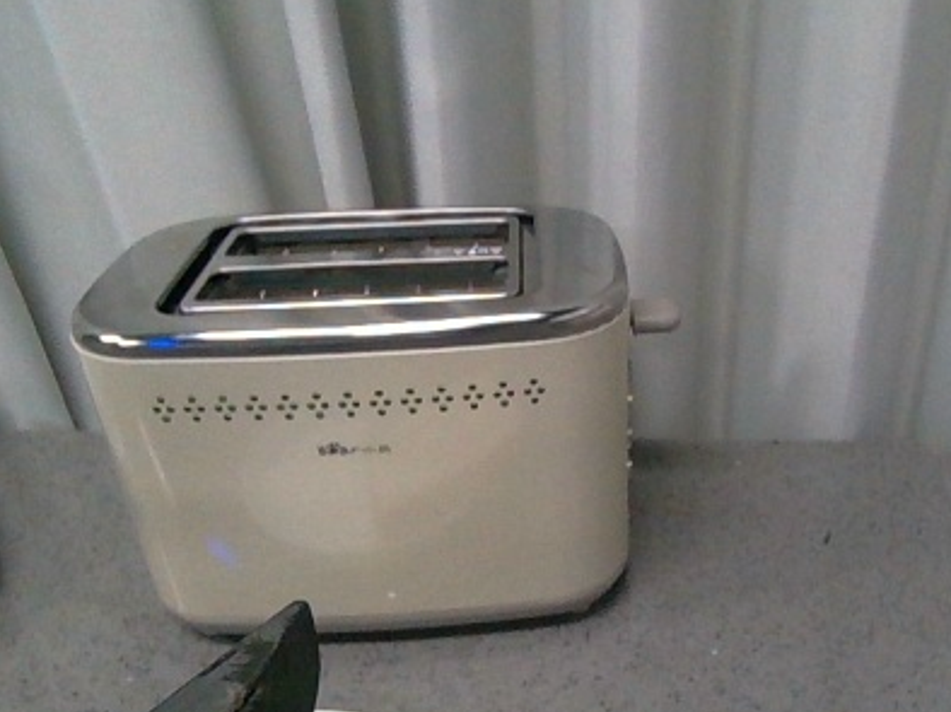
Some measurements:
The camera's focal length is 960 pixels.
* **sensor-to-toaster distance:** 423 mm
* **the toaster width (real):** 241 mm
